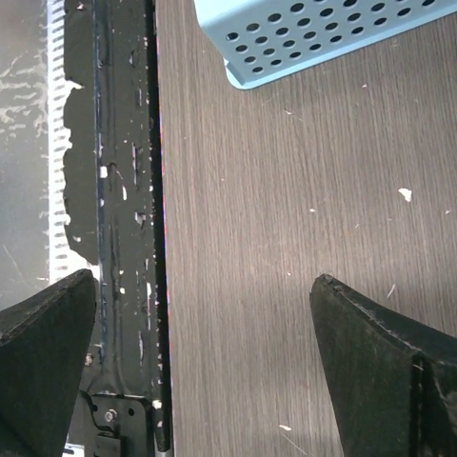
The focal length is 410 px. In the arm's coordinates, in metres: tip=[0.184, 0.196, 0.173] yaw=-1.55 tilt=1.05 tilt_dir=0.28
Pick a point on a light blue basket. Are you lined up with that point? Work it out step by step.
Light blue basket: pixel (275, 37)
Where the gripper would land if it went straight down: (300, 283)
Gap right in the picture ≈ 0.001 m
Gap up in the picture ≈ 0.161 m
Picture right, in the arm's axes = (cos(yaw), sin(yaw)) = (cos(-1.55), sin(-1.55)) = (0.021, -1.000)
Picture up, in the arm's axes = (-sin(yaw), cos(yaw)) = (1.000, 0.021)
Move = gap right × picture right + gap up × picture up = 0.001 × (0.021, -1.000) + 0.161 × (1.000, 0.021) = (0.161, 0.002) m
Goal = tip + move = (0.184, 0.196) + (0.161, 0.002) = (0.345, 0.198) m
Length of the move = √(0.161² + 0.002²) = 0.161 m
Lined up (within 0.02 m)? 0.161 ≥ 0.02, so no
